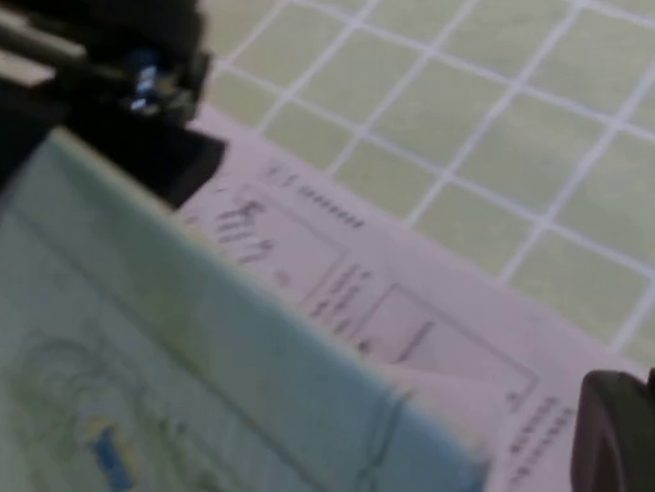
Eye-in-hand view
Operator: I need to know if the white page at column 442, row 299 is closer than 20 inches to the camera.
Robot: Yes
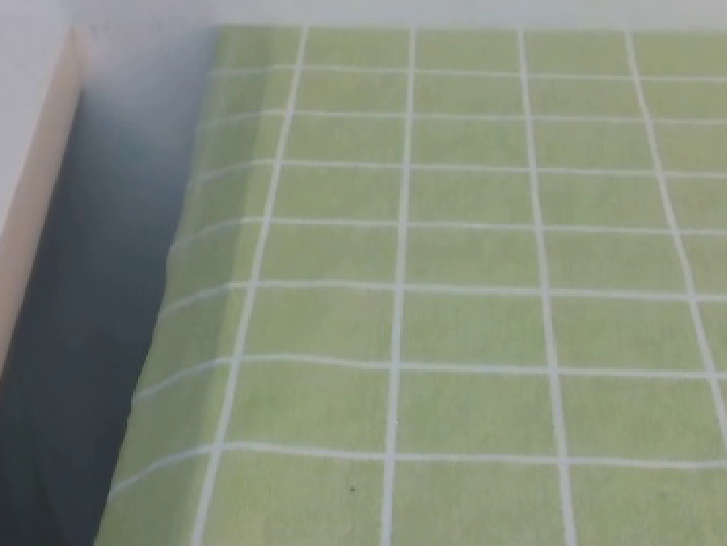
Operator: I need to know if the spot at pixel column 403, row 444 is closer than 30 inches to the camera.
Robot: Yes
